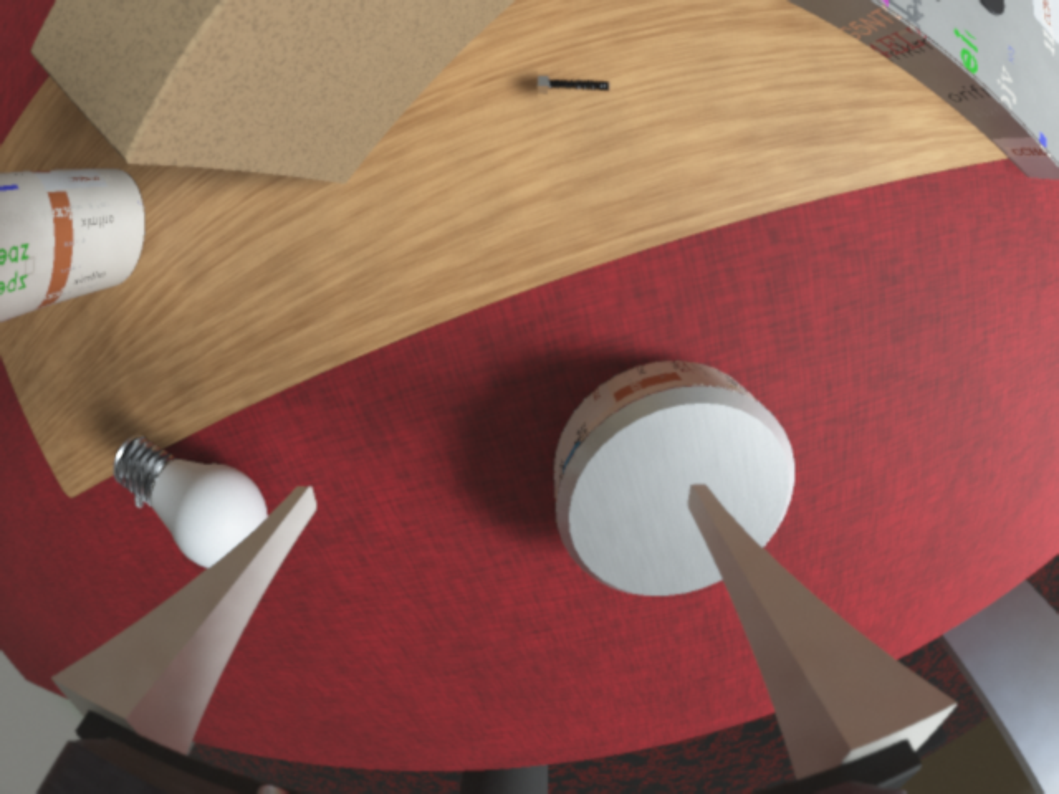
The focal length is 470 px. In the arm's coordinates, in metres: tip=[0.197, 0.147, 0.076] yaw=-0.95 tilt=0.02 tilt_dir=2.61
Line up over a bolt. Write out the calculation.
Bolt: at (570, 85)
Going straight down, the gripper lands at: (510, 409)
Error right in the image ≈ 0.021 m
Error up in the image ≈ 0.113 m
Image right, in the arm's axes = (cos(yaw), sin(yaw)) = (cos(-0.95), sin(-0.95)) = (0.582, -0.813)
Image up, in the arm's axes = (-sin(yaw), cos(yaw)) = (0.813, 0.582)
Move = error right × image right + error up × image up = 0.021 × (0.582, -0.813) + 0.113 × (0.813, 0.582) = (0.104, 0.049) m
Goal = tip + move = (0.197, 0.147) + (0.104, 0.049) = (0.301, 0.196) m
Length of the move = √(0.104² + 0.049²) = 0.115 m
Lined up before moving (within 0.02 m)? 0.115 ≥ 0.02, so no
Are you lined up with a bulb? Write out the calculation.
Bulb: at (191, 498)
Going straight down, the gripper lands at: (510, 409)
Error right in the image ≈ -0.124 m
Error up in the image ≈ -0.022 m
Image right, in the arm's axes = (cos(yaw), sin(yaw)) = (cos(-0.95), sin(-0.95)) = (0.582, -0.813)
Image up, in the arm's axes = (-sin(yaw), cos(yaw)) = (0.813, 0.582)
Move = error right × image right + error up × image up = -0.124 × (0.582, -0.813) + (-0.022) × (0.813, 0.582) = (-0.090, 0.088) m
Goal = tip + move = (0.197, 0.147) + (-0.090, 0.088) = (0.107, 0.235) m
Length of the move = √((-0.090)² + 0.088²) = 0.126 m
Lined up (within 0.02 m)? 0.126 ≥ 0.02, so no
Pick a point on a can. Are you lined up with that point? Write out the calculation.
Can: at (652, 470)
Going straight down, the gripper lands at: (510, 409)
Error right in the image ≈ 0.046 m
Error up in the image ≈ -0.006 m
Image right, in the arm's axes = (cos(yaw), sin(yaw)) = (cos(-0.95), sin(-0.95)) = (0.582, -0.813)
Image up, in the arm's axes = (-sin(yaw), cos(yaw)) = (0.813, 0.582)
Move = error right × image right + error up × image up = 0.046 × (0.582, -0.813) + (-0.006) × (0.813, 0.582) = (0.022, -0.041) m
Goal = tip + move = (0.197, 0.147) + (0.022, -0.041) = (0.219, 0.106) m
Length of the move = √(0.022² + (-0.041)²) = 0.047 m
Lined up (within 0.02 m)? 0.047 ≥ 0.02, so no
